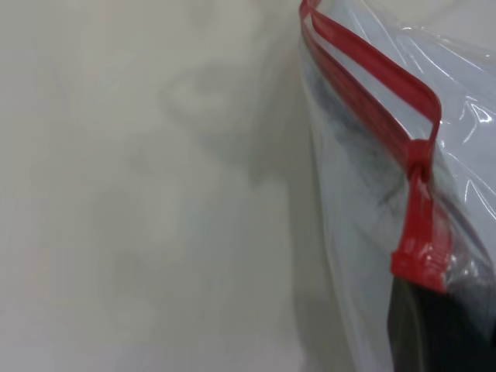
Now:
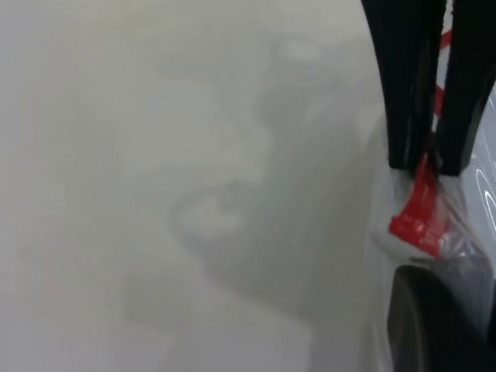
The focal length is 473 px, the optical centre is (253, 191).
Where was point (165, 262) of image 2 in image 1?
[150, 161]
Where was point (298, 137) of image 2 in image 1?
[275, 40]
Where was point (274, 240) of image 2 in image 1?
[255, 136]
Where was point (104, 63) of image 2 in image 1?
out of view
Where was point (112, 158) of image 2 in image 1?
[91, 68]
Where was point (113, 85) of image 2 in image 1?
out of view
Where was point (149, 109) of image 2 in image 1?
[124, 20]
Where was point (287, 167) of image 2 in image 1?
[265, 68]
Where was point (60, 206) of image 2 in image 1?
[42, 116]
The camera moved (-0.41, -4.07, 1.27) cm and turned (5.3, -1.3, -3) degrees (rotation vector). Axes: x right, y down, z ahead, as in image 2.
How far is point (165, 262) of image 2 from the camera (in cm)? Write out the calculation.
In image 1: (150, 161)
Lens distortion: small
With the camera's turn undone = (150, 161) rotated by (-5.3, 1.3, 3) degrees = (162, 200)
Shift in y = 200 − 262 = -62 px
Pixels from centre = 200 − 191 = 9 px
Depth = (focal length × move down − pixels from centre × move ahead) / shift = (473 × (-4.07) − 9 × 1.27) / (-62) = (-1925.11 − 11.43) / (-62) = -1936.54 / (-62) = 31.2 cm
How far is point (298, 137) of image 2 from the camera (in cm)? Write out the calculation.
In image 1: (275, 40)
Lens distortion: small
With the camera's turn undone = (275, 40) rotated by (-5.3, 1.3, 3) degrees = (292, 88)
Shift in y = 88 − 137 = -49 px
Pixels from centre = 88 − 191 = -103 px
Depth = (focal length × move down − pixels from centre × move ahead) / shift = (473 × (-4.07) − (-103) × 1.27) / (-49) = (-1925.11 − (-130.81)) / (-49) = -1794.3 / (-49) = 36.6 cm
